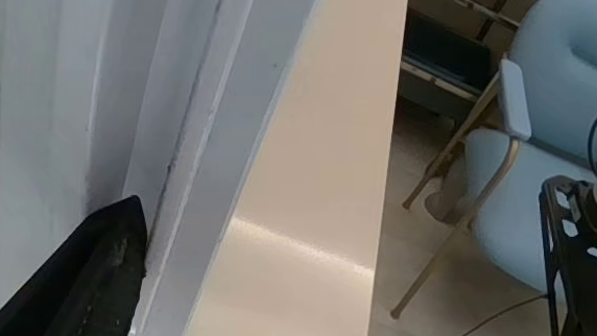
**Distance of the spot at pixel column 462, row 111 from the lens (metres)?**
~2.170m.

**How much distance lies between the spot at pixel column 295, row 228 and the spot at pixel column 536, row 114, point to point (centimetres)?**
~145.8cm.

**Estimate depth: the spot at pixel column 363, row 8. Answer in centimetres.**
~74.7cm.

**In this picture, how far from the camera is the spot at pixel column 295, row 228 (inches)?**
~17.8in.

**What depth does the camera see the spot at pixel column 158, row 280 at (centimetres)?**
~13.7cm.

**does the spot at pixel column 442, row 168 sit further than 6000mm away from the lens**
Nope.

